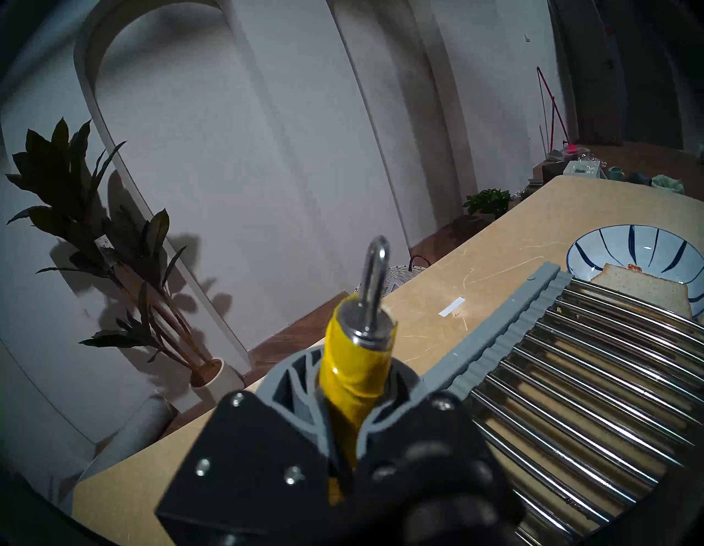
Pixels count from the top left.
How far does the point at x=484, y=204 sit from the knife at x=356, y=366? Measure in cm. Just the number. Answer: 207
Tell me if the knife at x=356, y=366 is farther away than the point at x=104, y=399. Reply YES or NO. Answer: NO
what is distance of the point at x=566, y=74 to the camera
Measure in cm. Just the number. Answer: 267
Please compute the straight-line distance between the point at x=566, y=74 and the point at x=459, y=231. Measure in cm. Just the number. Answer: 301
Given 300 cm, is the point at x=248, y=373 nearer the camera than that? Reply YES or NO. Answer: YES
